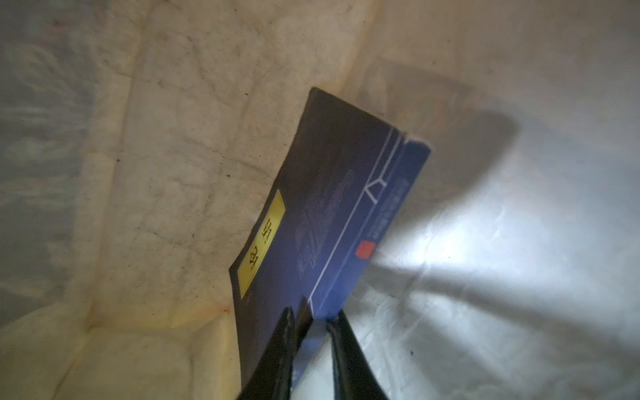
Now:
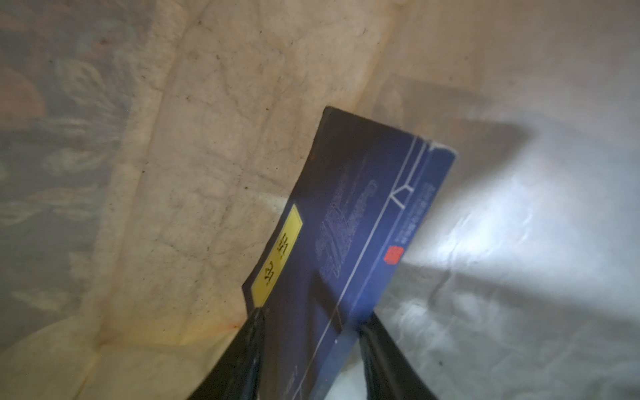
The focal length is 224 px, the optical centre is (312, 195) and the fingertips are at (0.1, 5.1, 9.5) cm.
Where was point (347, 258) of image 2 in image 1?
[322, 249]
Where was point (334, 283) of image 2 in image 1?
[310, 273]
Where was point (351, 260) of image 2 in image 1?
[326, 251]
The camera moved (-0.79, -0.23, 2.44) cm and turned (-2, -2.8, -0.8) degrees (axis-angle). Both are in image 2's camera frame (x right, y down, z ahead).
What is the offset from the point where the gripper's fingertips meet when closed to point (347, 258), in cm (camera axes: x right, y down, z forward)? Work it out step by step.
In image 1: (322, 249)
Lens distortion: small
Without the rotation = (322, 249) rotated by (2, 2.8, 0.8) degrees = (332, 241)
Shift in y = 241 - 258 = -17 px
Pixels from centre = 241 - 195 = 46 px
Depth = (focal length × move down - pixels from centre × move ahead) / shift = (224 × (-0.23) - 46 × 2.44) / (-17) = (-51.52 - 112.24) / (-17) = -163.76 / (-17) = 9.6 cm
Right of the camera ≈ 1.5 cm
Down from the camera ≈ 2.5 cm
From the fingertips = (right, down, depth) - fingertips = (1.5, 2.5, 9.6) - (0.1, 5.1, 9.5) = (1.4, -2.6, 0.1) cm
Between the fingers? no
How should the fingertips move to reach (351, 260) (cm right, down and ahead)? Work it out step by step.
In image 1: (326, 251)
Lens distortion: small
Without the rotation = (326, 251) rotated by (2, 2.8, 0.8) degrees = (336, 243)
Shift in y = 243 - 260 = -17 px
Pixels from centre = 243 - 195 = 48 px
Depth = (focal length × move down - pixels from centre × move ahead) / shift = (224 × (-0.23) - 48 × 2.44) / (-17) = (-51.52 - 117.12) / (-17) = -168.64 / (-17) = 9.9 cm
Right of the camera ≈ 1.7 cm
Down from the camera ≈ 2.7 cm
From the fingertips = (right, down, depth) - fingertips = (1.7, 2.7, 9.9) - (0.1, 5.1, 9.5) = (1.6, -2.4, 0.4) cm
Between the fingers? no
